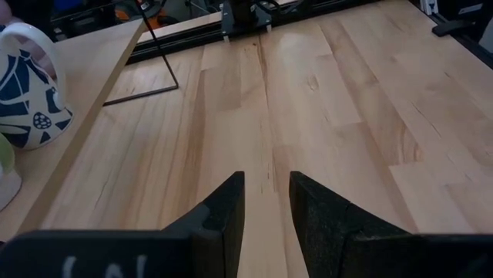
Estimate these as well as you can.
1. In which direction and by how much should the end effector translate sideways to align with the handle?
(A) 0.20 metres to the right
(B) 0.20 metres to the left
B
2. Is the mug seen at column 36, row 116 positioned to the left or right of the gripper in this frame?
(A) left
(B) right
A
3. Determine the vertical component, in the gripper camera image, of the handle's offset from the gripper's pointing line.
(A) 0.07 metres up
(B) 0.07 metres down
A
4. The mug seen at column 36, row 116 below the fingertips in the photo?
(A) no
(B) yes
A
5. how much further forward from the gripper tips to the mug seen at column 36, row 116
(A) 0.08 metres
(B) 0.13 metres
B
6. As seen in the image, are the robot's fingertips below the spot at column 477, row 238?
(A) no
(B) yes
A
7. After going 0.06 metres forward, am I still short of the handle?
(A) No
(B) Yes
B
